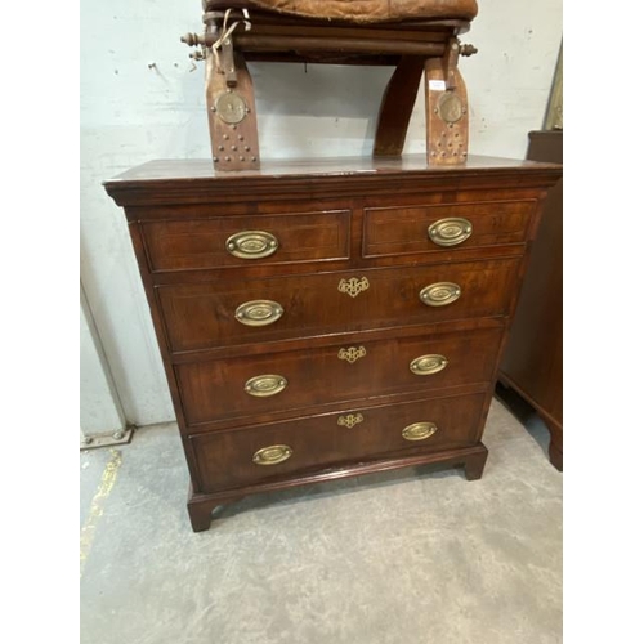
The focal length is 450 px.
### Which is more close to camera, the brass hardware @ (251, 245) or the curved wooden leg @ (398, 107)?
brass hardware

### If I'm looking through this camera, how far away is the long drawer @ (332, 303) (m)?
0.970

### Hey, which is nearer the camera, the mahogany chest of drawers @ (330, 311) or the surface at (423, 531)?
mahogany chest of drawers @ (330, 311)

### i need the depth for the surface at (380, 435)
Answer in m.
1.188

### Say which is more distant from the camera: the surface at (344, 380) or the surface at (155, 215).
surface at (344, 380)

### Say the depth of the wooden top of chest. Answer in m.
0.840

